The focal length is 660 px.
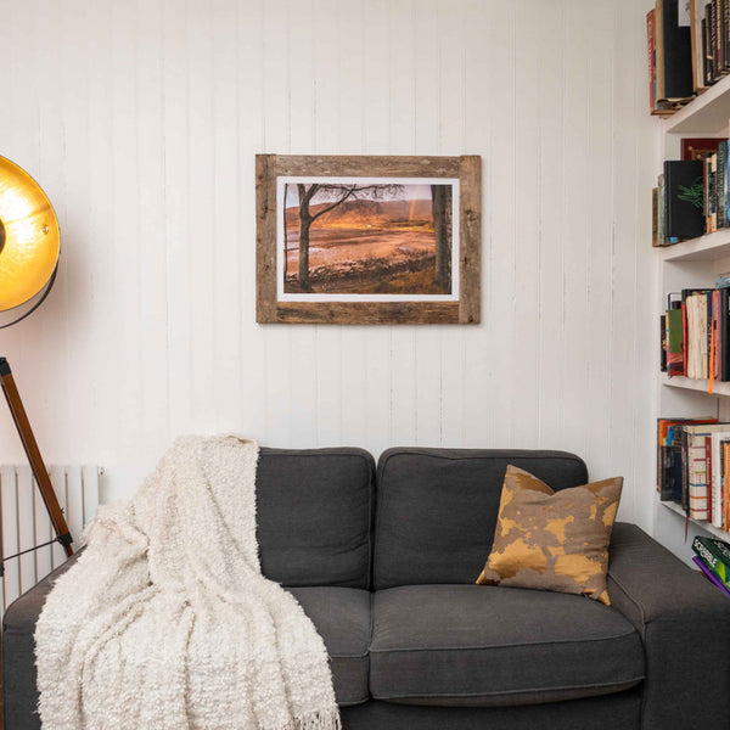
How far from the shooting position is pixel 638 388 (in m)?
2.66

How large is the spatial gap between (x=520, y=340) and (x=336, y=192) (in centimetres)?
94

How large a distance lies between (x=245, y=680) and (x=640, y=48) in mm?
2667

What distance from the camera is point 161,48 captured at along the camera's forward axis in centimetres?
256

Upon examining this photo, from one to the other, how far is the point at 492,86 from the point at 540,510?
1642mm

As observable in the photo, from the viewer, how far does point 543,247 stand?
2637 mm

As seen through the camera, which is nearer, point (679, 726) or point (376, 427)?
point (679, 726)

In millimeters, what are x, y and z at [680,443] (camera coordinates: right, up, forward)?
(1171, -291, 2436)

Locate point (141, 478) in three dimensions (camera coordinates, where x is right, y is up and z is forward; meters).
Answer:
(-0.90, -0.46, 2.65)

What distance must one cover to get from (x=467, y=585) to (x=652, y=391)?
114cm

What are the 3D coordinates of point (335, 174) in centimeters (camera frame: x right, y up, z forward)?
(-12, 74, 257)

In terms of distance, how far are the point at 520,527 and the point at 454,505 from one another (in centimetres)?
25

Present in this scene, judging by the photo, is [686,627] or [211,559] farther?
[211,559]

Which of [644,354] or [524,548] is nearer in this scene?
[524,548]

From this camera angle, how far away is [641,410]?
2.67 metres

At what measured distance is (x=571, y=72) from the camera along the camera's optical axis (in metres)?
2.61

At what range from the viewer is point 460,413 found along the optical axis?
2652 millimetres

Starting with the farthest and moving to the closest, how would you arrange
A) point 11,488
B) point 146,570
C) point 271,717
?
point 11,488, point 146,570, point 271,717

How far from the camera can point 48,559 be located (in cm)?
255

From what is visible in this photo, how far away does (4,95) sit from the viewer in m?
2.56

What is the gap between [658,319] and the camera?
2.66 meters

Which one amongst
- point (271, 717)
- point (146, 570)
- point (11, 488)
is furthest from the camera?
point (11, 488)

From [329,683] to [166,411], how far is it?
132 cm
